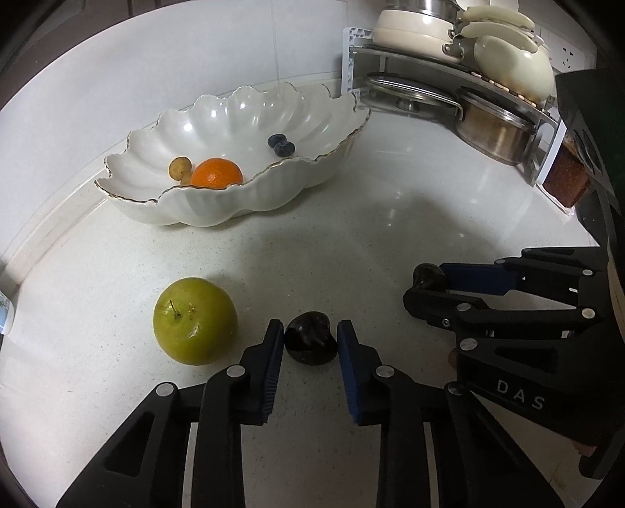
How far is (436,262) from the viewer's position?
170mm

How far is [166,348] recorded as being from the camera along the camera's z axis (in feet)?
0.335

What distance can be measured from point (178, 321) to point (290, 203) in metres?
0.145

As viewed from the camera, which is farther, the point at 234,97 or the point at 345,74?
the point at 345,74

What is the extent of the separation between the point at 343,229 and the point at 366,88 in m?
0.424

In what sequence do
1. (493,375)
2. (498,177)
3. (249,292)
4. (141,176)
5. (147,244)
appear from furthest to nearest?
(498,177) > (141,176) > (147,244) > (249,292) > (493,375)

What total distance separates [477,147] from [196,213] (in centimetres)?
42.9

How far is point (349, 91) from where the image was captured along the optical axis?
1.243 ft

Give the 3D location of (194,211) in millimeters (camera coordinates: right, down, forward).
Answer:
(-74, -34, 139)

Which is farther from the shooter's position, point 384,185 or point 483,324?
point 384,185

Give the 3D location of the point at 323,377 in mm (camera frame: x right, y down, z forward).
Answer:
(8, 63, 125)

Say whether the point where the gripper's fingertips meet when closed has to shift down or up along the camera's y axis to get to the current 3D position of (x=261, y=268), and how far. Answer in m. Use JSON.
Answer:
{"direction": "up", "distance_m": 0.033}

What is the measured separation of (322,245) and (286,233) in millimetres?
31

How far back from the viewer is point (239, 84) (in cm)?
30.3

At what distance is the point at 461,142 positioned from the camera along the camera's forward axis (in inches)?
12.51

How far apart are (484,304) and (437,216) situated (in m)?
0.132

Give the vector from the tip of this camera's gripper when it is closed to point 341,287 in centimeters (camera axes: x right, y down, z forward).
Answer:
(2.1, -2.0, 2.9)

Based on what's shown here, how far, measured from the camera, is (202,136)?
279 millimetres

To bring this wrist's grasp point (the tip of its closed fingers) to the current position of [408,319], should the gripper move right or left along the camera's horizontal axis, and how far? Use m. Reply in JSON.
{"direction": "right", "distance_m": 0.064}

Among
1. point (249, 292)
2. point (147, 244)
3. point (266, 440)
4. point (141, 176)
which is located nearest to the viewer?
point (266, 440)

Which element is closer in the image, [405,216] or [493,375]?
[493,375]

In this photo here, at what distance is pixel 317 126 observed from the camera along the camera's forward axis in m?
0.254

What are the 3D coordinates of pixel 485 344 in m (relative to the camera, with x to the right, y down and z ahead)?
(0.061, 0.027, 0.064)

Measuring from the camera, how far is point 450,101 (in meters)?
0.281

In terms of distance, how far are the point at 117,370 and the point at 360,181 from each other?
0.898ft

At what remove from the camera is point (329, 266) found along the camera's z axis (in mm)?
170

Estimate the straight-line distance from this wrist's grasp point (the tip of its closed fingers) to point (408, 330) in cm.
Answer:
6.3
